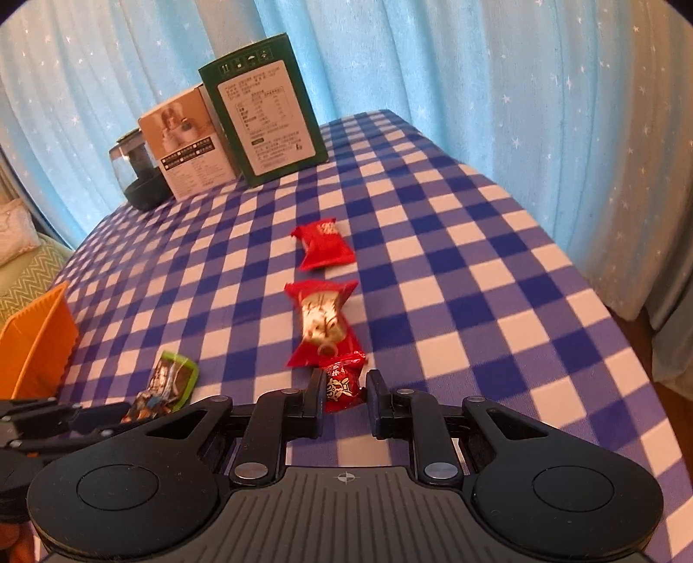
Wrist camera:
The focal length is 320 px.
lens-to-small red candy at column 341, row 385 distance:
13 centimeters
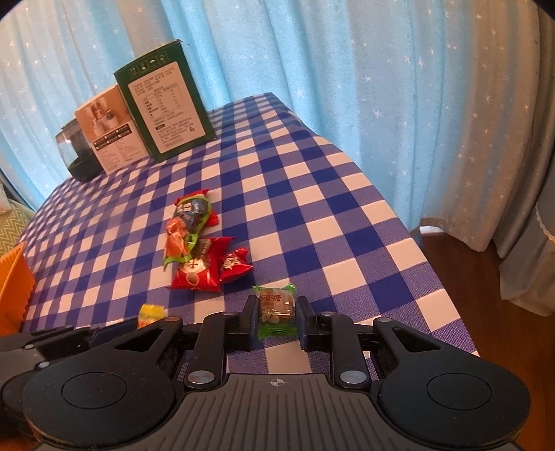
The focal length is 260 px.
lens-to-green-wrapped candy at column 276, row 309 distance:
13 centimeters
